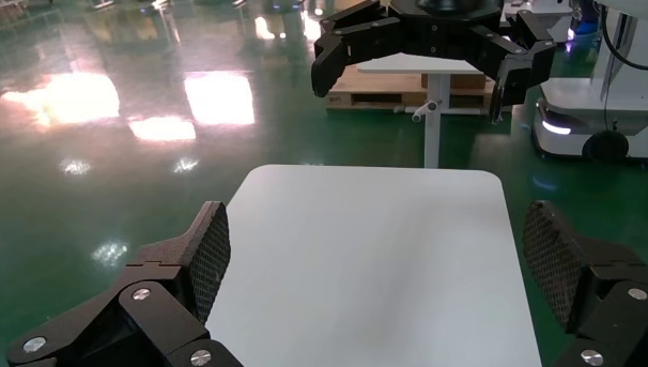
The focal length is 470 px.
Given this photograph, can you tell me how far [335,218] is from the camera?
0.90m

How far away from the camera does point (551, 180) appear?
7.187ft

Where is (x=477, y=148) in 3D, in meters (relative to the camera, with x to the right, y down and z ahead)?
(0.819, -0.187, 2.459)

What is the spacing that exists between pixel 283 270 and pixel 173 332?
696mm

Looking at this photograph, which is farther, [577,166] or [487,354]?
[577,166]

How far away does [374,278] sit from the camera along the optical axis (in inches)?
30.14

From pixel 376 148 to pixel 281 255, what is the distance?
192.7 cm

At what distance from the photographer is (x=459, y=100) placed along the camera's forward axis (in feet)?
9.49

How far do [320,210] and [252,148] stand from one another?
1.88 metres

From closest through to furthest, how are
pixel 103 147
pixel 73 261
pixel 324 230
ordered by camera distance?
1. pixel 324 230
2. pixel 73 261
3. pixel 103 147

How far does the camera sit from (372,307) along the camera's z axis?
713 mm

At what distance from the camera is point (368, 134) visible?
2.82 meters

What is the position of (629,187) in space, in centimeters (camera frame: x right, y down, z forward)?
(144.7, 2.1, 214.4)

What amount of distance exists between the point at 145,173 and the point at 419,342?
86.01 inches

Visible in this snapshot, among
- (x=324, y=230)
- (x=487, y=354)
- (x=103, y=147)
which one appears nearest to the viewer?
(x=487, y=354)

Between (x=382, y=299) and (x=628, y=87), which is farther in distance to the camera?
(x=628, y=87)

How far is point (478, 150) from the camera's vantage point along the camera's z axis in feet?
8.02

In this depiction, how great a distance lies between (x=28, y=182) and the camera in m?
2.47

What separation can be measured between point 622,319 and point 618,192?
2.41 m

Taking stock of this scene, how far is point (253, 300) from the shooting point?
0.73 meters

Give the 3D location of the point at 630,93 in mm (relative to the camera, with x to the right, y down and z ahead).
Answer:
(1406, -412, 2080)

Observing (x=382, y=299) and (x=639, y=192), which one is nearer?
(x=382, y=299)

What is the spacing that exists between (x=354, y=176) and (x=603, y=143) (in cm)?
175.7
